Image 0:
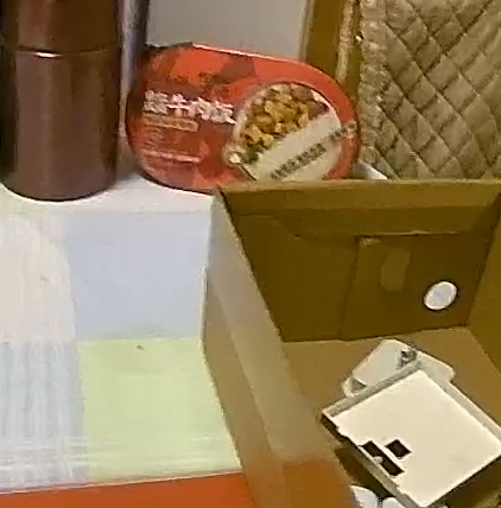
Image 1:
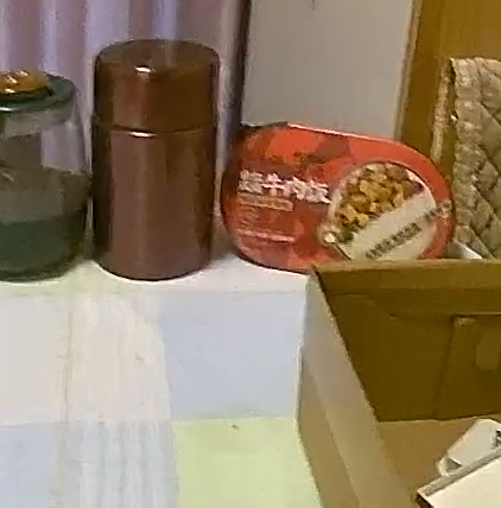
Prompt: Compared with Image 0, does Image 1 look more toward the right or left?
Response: Left

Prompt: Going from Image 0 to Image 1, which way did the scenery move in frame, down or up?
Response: Down

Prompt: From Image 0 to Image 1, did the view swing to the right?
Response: No

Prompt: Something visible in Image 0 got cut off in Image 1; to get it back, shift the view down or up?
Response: Down

